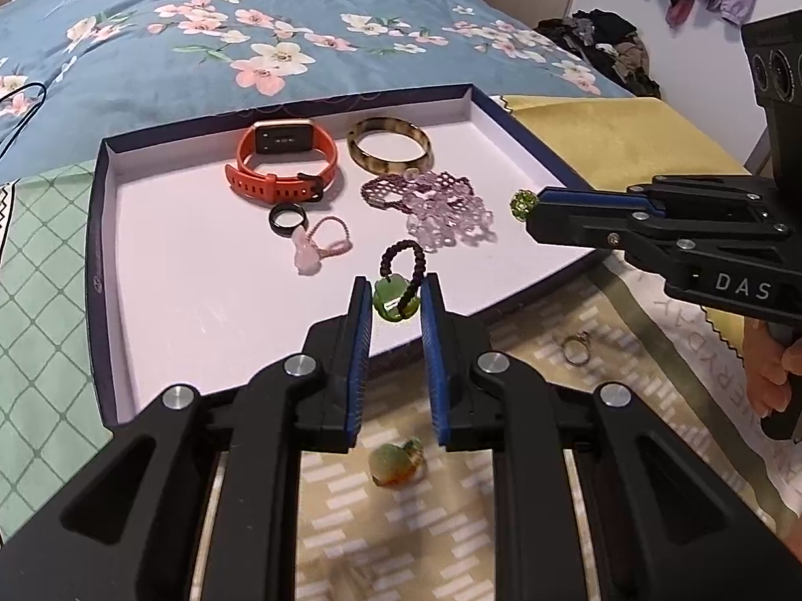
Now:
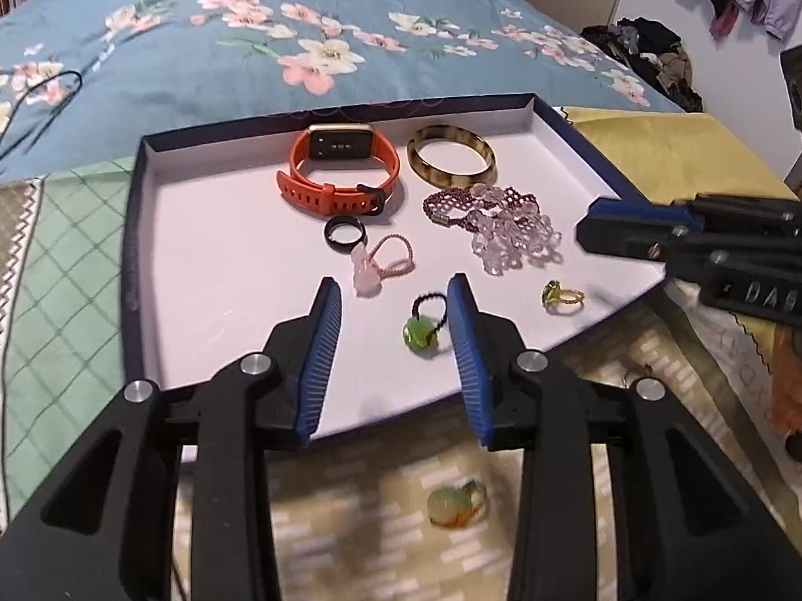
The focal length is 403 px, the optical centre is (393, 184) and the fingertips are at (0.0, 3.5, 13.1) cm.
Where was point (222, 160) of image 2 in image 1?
[177, 157]
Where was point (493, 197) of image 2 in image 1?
[427, 180]
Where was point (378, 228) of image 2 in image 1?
[318, 213]
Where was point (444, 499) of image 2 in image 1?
[383, 457]
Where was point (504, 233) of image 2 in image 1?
[437, 213]
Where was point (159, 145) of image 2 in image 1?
[119, 147]
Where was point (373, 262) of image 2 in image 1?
[312, 242]
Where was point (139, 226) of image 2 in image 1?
[103, 221]
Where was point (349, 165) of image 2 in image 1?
[293, 158]
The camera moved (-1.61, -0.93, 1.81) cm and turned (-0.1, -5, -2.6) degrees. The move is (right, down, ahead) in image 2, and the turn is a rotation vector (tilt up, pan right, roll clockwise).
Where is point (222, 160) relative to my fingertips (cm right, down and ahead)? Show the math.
Match in image 1: (177, 157)
Lens distortion: too large to triangulate
Depth by eye ≈ 23.5 cm
Right of the camera ≈ -10.7 cm
Down from the camera ≈ -1.6 cm
From the fingertips = (right, down, depth) − fingertips = (-10.7, -1.6, 23.5) − (0.0, 3.5, 13.1) = (-10.7, -5.1, 10.4) cm
If I closed now, would that point be between the fingertips? no
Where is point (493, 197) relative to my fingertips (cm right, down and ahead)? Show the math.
Match in image 1: (427, 180)
Lens distortion: too large to triangulate
Depth by eye ≈ 23.4 cm
Right of the camera ≈ 6.0 cm
Down from the camera ≈ 0.7 cm
From the fingertips = (right, down, depth) − fingertips = (6.0, 0.7, 23.4) − (0.0, 3.5, 13.1) = (6.0, -2.8, 10.3) cm
If I closed now, would that point be between the fingertips? no
